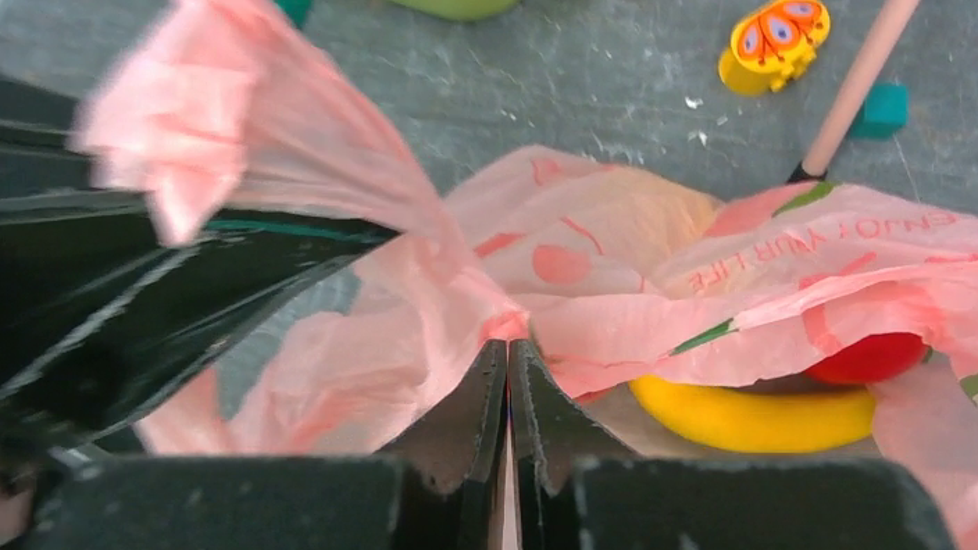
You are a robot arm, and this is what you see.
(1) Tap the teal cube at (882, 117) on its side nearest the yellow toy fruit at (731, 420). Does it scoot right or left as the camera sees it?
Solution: Right
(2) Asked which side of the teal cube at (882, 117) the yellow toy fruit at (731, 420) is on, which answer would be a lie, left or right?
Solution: Right
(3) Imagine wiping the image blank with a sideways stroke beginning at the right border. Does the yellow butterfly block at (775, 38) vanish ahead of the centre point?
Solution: Yes
